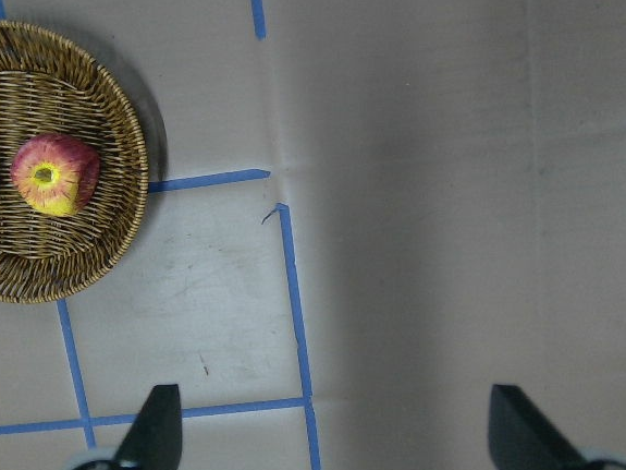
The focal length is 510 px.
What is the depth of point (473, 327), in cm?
50.7
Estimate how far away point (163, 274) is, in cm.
51.0
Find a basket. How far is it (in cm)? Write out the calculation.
Pixel: (10, 81)
Opposite edges: (39, 27), (39, 301)
Span in the image = 301 - 27 = 274 px
Actual span ~ 24.4 cm
Distance = focal length * actual span / span in the image = 510 * 24.4 / 274 = 45.4 cm
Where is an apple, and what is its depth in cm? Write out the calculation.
Pixel: (56, 167)
Opposite edges: (38, 211), (70, 135)
Span in the image = sqrt((70 - 38)**2 + (211 - 135)**2) = 82 px
Actual span ~ 6.9 cm
Distance = focal length * actual span / span in the image = 510 * 6.9 / 82 = 42.9 cm
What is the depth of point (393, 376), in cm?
52.2
